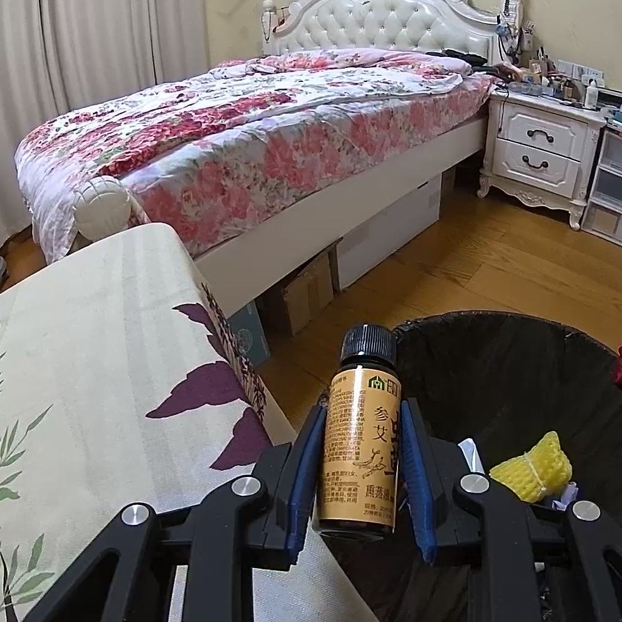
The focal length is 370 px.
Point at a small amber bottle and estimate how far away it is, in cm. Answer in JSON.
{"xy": [361, 448], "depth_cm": 9.9}
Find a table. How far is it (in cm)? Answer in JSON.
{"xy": [72, 340], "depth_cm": 18.7}
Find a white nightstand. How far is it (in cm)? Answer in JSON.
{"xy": [539, 146], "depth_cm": 136.6}
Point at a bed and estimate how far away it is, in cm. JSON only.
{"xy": [261, 140], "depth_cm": 63.2}
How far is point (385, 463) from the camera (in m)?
0.10
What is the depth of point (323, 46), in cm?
196.0
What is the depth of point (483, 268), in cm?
128.3
